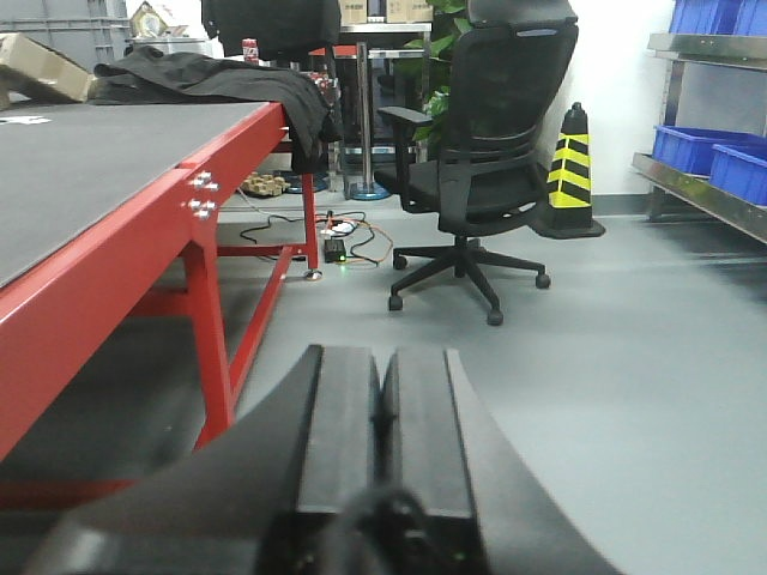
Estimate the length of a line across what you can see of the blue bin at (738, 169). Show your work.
Real span ≈ 18.3 cm
Edge pixels: (738, 146), (738, 195)
Apparent span = 195 - 146 = 49 px
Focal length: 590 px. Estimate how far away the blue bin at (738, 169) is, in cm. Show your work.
Distance from the camera = focal length · real span / apparent span = 590 · 18.3 / 49 = 220.3 cm
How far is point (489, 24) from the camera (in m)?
1.672
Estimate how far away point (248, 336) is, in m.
1.659
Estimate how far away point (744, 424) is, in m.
1.503
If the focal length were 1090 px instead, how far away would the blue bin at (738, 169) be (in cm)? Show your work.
Distance from the camera = focal length · real span / apparent span = 1090 · 18.3 / 49 = 407.1 cm
